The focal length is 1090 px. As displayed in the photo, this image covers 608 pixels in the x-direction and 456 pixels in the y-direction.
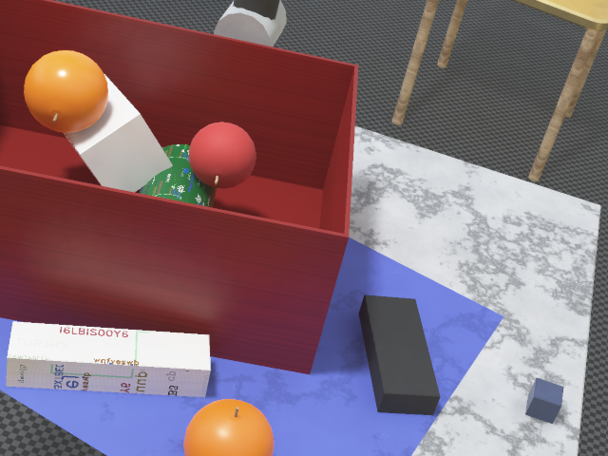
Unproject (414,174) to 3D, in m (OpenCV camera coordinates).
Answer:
(0.136, -0.066, 1.330)

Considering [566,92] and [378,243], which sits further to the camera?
[566,92]

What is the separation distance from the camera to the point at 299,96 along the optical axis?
1187mm

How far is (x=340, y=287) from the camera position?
113.7 cm

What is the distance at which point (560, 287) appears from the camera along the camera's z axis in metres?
1.211

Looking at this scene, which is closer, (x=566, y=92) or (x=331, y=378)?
(x=331, y=378)

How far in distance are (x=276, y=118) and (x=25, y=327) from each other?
1.276 feet

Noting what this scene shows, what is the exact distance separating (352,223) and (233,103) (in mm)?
190

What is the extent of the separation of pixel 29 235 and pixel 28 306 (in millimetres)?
84

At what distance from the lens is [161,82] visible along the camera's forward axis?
46.79 inches

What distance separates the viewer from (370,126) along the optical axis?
2.778 metres

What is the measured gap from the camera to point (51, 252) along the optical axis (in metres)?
0.958

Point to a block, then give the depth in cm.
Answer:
(544, 400), 102.6 cm

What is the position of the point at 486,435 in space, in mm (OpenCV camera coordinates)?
(171, 194, 1013)

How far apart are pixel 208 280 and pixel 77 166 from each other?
1.024 ft

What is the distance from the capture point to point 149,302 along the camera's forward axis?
0.987m

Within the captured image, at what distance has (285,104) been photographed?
119.5 centimetres

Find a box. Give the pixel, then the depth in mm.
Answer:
[398, 356], 1032 mm

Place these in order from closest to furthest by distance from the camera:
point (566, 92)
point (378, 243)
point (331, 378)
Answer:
point (331, 378)
point (378, 243)
point (566, 92)
